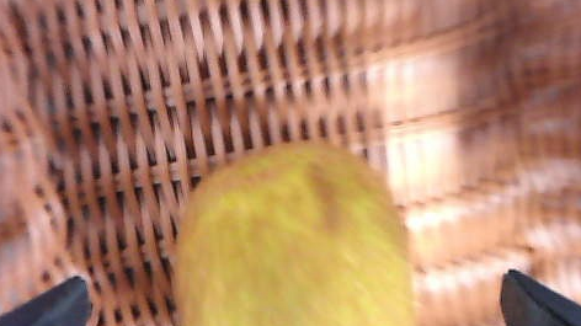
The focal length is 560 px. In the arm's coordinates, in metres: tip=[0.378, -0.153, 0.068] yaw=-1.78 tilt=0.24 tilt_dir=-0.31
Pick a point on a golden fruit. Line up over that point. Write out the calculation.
Golden fruit: pixel (294, 290)
Spot straight below the gripper: (301, 288)
Gap right in the picture ~ -0.002 m
Gap up in the picture ~ 0.005 m
Picture right, in the arm's axes = (cos(yaw), sin(yaw)) = (cos(-1.78), sin(-1.78)) = (-0.208, -0.978)
Picture up, in the arm's axes = (-sin(yaw), cos(yaw)) = (0.978, -0.208)
Move = gap right * picture right + gap up * picture up = -0.002 * (-0.208, -0.978) + 0.005 * (0.978, -0.208) = (0.005, 0.001) m
Goal = tip + move = (0.378, -0.153) + (0.005, 0.001) = (0.383, -0.152) m
Length of the move = sqrt(0.005**2 + 0.001**2) = 0.005 m
Lined up to begin with (within 0.02 m)? 0.005 < 0.02, so yes
